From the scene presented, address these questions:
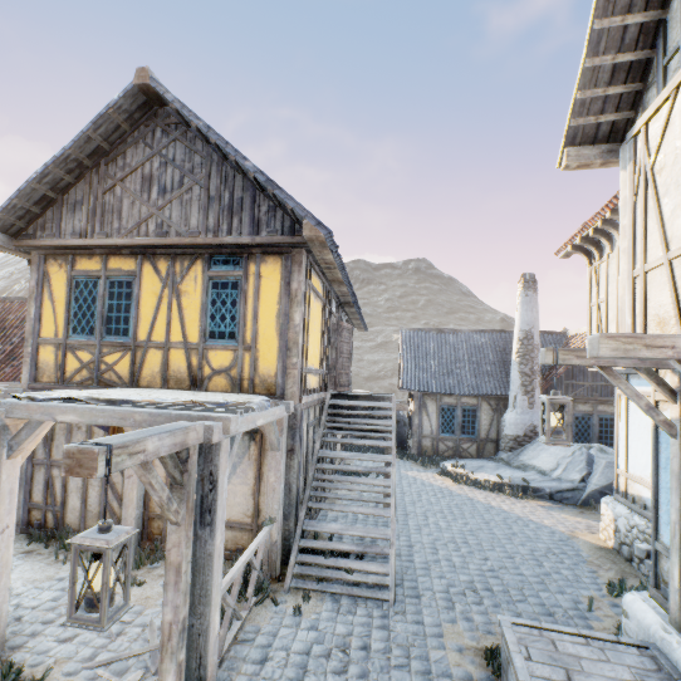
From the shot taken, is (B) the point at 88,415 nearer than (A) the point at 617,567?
Yes

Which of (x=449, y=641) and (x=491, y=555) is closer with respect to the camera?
(x=449, y=641)

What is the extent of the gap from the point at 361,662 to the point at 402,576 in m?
2.45

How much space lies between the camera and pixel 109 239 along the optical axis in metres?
7.77

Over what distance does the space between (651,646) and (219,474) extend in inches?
198

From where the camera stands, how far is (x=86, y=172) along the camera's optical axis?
314 inches

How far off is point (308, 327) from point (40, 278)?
18.9ft

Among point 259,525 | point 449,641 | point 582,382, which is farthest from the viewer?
point 582,382

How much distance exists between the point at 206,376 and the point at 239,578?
3665 mm

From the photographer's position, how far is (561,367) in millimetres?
16789

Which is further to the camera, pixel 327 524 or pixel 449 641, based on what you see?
pixel 327 524

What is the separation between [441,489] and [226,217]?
10.6 meters

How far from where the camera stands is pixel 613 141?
640cm

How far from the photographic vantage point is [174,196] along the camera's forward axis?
7.72 meters

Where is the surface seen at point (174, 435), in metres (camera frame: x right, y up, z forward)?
(-1.44, -0.82, 3.35)

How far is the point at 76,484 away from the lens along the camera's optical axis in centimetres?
773

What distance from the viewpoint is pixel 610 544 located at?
9217 mm

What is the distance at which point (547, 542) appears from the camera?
922cm

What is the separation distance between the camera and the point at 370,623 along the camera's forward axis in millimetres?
5662

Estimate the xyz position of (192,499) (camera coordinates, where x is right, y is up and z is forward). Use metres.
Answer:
(-1.46, -1.57, 3.82)

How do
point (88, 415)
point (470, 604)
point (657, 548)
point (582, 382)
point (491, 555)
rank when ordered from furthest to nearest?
1. point (582, 382)
2. point (491, 555)
3. point (470, 604)
4. point (657, 548)
5. point (88, 415)

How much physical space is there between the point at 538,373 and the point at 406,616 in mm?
13000

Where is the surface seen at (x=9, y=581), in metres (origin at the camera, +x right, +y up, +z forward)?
(-4.08, -2.96, 4.61)
